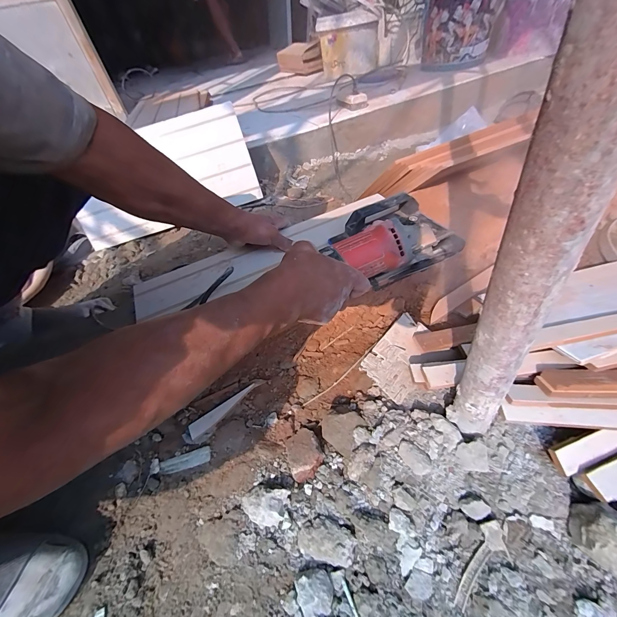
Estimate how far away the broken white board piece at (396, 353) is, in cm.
41.3
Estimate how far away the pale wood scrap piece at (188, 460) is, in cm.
40.9
